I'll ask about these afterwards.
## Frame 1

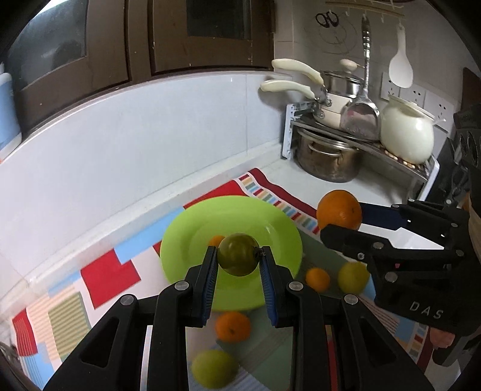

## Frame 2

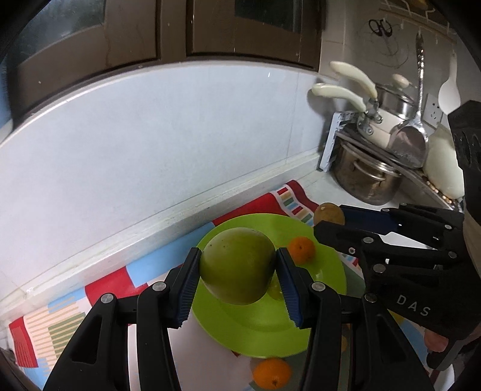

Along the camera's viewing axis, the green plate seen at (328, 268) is 24cm out.
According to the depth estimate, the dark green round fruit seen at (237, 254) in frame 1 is 10cm from the camera.
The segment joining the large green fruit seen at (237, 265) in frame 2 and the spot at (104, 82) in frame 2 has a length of 21cm.
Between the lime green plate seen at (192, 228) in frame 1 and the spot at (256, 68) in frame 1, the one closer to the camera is the lime green plate seen at (192, 228) in frame 1.
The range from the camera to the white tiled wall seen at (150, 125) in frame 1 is 25cm.
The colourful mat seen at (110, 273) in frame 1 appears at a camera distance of 24cm.
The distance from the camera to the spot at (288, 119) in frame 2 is 31cm.
